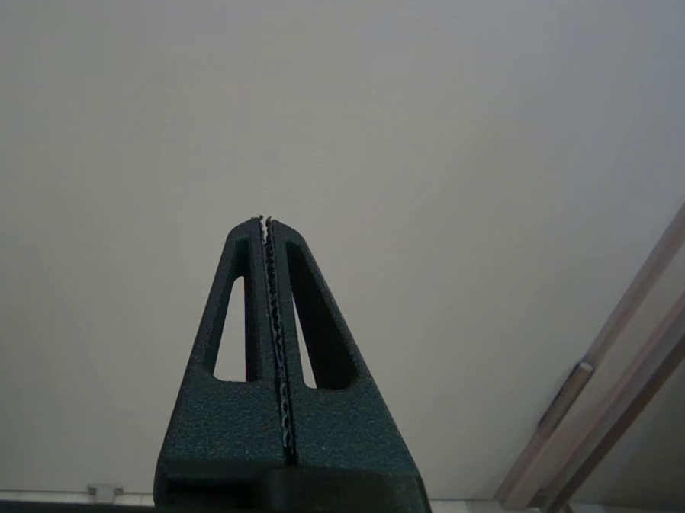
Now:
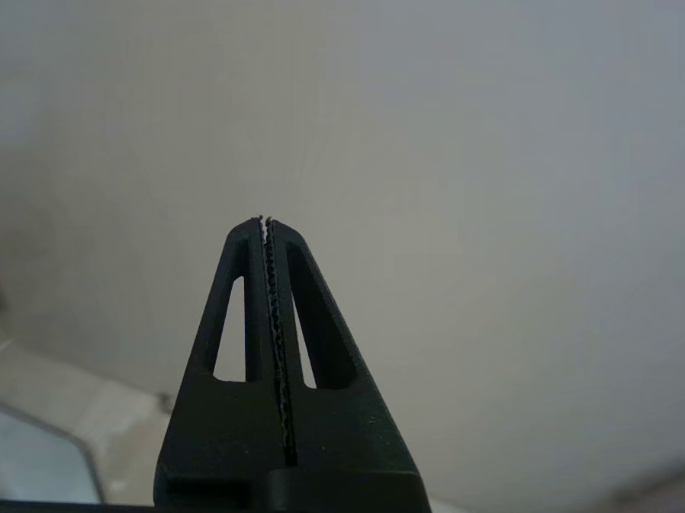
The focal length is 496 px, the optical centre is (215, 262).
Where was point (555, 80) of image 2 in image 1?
[336, 31]
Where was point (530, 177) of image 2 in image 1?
[350, 126]
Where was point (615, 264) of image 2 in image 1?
[445, 188]
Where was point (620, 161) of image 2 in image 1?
[411, 92]
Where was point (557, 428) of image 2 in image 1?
[466, 376]
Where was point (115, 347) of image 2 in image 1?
[19, 448]
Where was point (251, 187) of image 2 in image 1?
[112, 206]
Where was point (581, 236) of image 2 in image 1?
[410, 170]
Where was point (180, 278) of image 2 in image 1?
[69, 335]
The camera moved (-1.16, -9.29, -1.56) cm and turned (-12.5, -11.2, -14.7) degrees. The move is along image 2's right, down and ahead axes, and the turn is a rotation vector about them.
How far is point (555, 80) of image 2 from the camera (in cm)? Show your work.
Match in image 1: (336, 31)
Lens distortion: small
Corrected for the turn = (336, 31) rotated by (12.5, 11.2, 14.7) degrees = (557, -83)
Shift in y = -83 - 80 = -163 px
Pixels from centre = -83 - 262 = -345 px
Depth = (focal length · move down - pixels from centre · move ahead) / shift = (496 · (-9.29) - (-345) · (-1.56)) / (-163) = (-4607.84 - 538.2) / (-163) = -5146.04 / (-163) = 31.6 cm
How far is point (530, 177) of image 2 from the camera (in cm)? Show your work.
Match in image 1: (350, 126)
Lens distortion: small
Corrected for the turn = (350, 126) rotated by (12.5, 11.2, 14.7) degrees = (530, 44)
Shift in y = 44 - 177 = -133 px
Pixels from centre = 44 - 262 = -218 px
Depth = (focal length · move down - pixels from centre · move ahead) / shift = (496 · (-9.29) - (-218) · (-1.56)) / (-133) = (-4607.84 - 340.08) / (-133) = -4947.92 / (-133) = 37.2 cm
